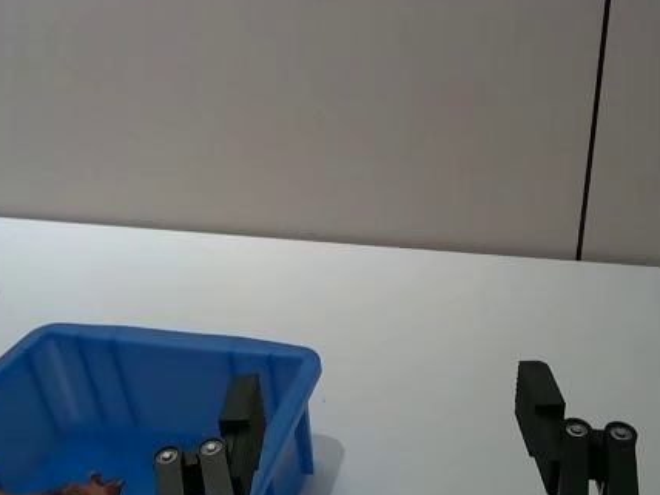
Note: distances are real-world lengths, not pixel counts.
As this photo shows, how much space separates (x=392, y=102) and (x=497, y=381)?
0.823ft

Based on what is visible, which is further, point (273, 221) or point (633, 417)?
point (273, 221)

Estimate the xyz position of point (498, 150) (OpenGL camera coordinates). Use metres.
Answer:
(0.145, 0.083, -0.510)

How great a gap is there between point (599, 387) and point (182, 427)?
26.5 cm

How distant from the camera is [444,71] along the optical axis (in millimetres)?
493

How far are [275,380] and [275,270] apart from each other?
0.733 ft

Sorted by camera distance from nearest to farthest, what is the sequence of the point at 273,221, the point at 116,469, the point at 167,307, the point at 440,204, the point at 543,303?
the point at 116,469 < the point at 543,303 < the point at 167,307 < the point at 440,204 < the point at 273,221

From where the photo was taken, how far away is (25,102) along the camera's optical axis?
24.73 inches

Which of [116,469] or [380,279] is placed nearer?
[116,469]

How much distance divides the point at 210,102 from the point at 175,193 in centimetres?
11.0

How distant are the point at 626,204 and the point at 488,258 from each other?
12.7cm

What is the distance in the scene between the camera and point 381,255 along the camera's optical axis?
0.566 meters

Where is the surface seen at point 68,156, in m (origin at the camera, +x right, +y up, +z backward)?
(-0.270, 0.095, -0.645)

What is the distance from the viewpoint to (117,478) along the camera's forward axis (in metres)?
0.324

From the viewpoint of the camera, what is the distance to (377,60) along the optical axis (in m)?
0.505

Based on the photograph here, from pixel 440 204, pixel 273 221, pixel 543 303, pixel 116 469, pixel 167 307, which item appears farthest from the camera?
pixel 273 221

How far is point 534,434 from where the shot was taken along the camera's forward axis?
0.156m

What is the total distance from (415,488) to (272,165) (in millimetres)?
340

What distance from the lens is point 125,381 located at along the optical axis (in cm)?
37.1

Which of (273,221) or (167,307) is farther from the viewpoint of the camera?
(273,221)

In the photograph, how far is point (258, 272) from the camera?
0.554 m

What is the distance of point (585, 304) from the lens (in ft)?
1.538

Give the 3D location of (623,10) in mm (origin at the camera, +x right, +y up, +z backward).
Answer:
(218, 177, -430)
